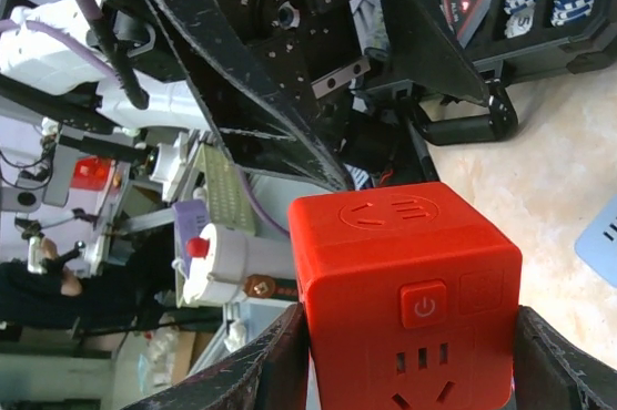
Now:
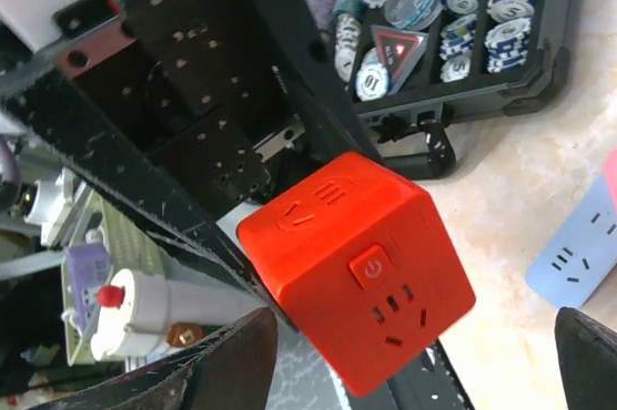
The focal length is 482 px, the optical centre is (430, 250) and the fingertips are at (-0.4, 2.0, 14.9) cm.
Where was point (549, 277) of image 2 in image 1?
[601, 247]
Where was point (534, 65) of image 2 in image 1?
[599, 16]
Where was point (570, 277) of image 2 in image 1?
out of view
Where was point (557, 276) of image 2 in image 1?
[609, 246]
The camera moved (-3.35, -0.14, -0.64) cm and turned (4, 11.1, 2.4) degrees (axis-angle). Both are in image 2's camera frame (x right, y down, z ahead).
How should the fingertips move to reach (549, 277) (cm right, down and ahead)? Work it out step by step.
Match in image 1: (601, 247)
Lens distortion: small
Corrected for the turn = (601, 247) rotated by (-4, -11.1, -2.4) degrees = (502, 275)
Parallax in x = 502 - 549 = -47 px
Pixels from centre = 502 - 430 = 72 px
Depth = (focal length * move right - pixels from centre * move ahead) / parallax = (482 * (-3.35) - 72 * (-0.64)) / (-47) = (-1614.7 - (-46.08)) / (-47) = -1568.62 / (-47) = 33.4 cm
Right of the camera = (x - centre x) * depth / focal length = (549 - 430) * 33.4 / 482 = 8.2 cm
Down from the camera = (y - centre y) * depth / focal length = (277 - 250) * 33.4 / 482 = 1.9 cm
From the fingertips = (right, down, depth) - fingertips = (8.2, 1.9, 33.4) - (-0.4, 2.0, 14.9) = (8.6, -0.1, 18.5) cm
Is that point where the fingertips would close? no
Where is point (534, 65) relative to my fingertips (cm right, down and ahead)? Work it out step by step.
Match in image 1: (599, 16)
Lens distortion: small
Corrected for the turn = (599, 16) rotated by (-4, -11.1, -2.4) degrees = (488, 61)
Parallax in x = 488 - 534 = -46 px
Pixels from centre = 488 - 430 = 58 px
Depth = (focal length * move right - pixels from centre * move ahead) / parallax = (482 * (-3.35) - 58 * (-0.64)) / (-46) = (-1614.7 - (-37.12)) / (-46) = -1577.58 / (-46) = 34.3 cm
Right of the camera = (x - centre x) * depth / focal length = (534 - 430) * 34.3 / 482 = 7.4 cm
Down from the camera = (y - centre y) * depth / focal length = (65 - 250) * 34.3 / 482 = -13.2 cm
From the fingertips = (right, down, depth) - fingertips = (7.4, -13.2, 34.3) - (-0.4, 2.0, 14.9) = (7.8, -15.2, 19.4) cm
Is that point where the fingertips would close? no
